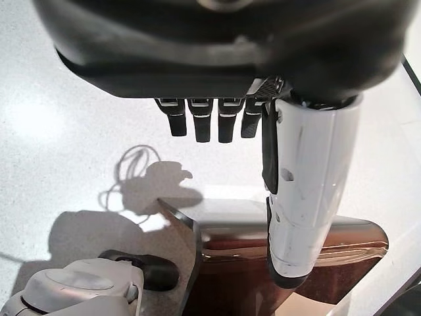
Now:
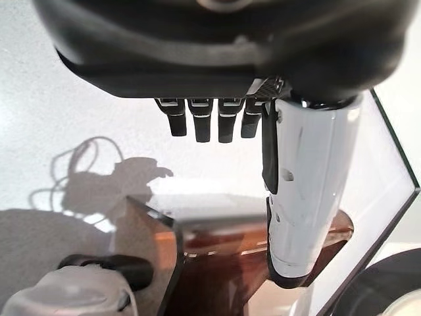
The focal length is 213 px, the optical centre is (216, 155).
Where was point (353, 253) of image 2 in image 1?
[396, 273]
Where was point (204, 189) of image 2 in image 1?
[230, 196]
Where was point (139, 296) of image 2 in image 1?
[163, 297]
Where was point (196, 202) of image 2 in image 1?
[222, 208]
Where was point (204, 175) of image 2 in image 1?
[231, 181]
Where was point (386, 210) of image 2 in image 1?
out of view
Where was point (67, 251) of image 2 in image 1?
[104, 246]
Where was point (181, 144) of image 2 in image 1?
[208, 151]
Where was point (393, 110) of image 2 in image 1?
out of view
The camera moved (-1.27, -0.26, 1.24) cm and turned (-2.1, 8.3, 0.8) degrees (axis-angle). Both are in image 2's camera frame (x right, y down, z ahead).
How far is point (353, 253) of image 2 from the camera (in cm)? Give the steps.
In image 1: (396, 273)
Lens distortion: small
With the camera's turn undone = (396, 273) rotated by (2.1, -8.3, -0.8) degrees = (347, 250)
Disparity in x = 347 - 353 = -6 px, too small to triangulate
Depth ~ 84.8 cm
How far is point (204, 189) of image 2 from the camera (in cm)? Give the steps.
In image 1: (230, 196)
Lens distortion: small
With the camera's turn undone = (230, 196) rotated by (2.1, -8.3, -0.8) degrees = (200, 188)
Disparity in x = 200 - 204 = -4 px, too small to triangulate
Depth ~ 58.6 cm
